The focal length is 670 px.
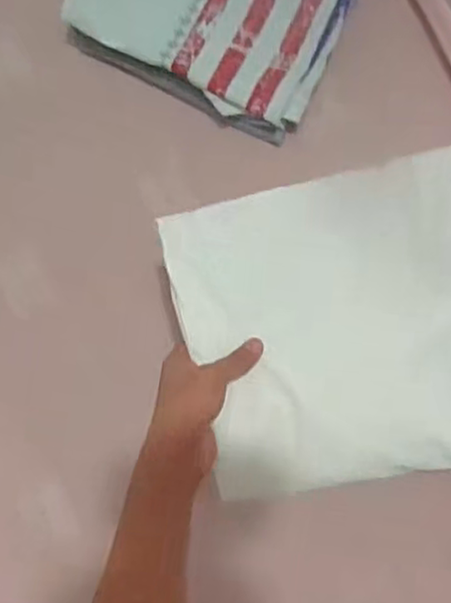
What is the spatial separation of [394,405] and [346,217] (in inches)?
6.19

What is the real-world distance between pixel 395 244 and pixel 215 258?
0.479ft

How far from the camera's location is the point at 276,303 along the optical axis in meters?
0.550

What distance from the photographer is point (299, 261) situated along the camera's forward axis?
550 mm

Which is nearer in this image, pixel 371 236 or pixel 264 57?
pixel 371 236

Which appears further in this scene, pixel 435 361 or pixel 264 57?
pixel 264 57

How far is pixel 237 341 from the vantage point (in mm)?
545

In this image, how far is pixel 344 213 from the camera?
54.2 centimetres

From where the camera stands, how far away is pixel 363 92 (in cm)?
73.7

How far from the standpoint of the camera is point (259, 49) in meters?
0.675

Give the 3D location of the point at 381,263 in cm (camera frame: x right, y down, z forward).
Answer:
(12.7, -3.1, 53.5)

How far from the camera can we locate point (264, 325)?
1.807 feet

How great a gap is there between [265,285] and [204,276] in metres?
0.050

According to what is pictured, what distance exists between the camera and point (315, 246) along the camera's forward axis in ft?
1.797

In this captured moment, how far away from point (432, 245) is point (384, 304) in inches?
2.37

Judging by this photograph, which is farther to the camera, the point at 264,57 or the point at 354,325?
the point at 264,57

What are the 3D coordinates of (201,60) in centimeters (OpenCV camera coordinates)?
(-2.0, -23.2, 67.8)

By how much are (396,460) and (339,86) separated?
414 millimetres

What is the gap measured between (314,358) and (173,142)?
301 millimetres

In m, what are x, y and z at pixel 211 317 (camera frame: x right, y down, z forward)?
(-0.010, 0.014, 0.549)

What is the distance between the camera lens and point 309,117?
2.389 feet
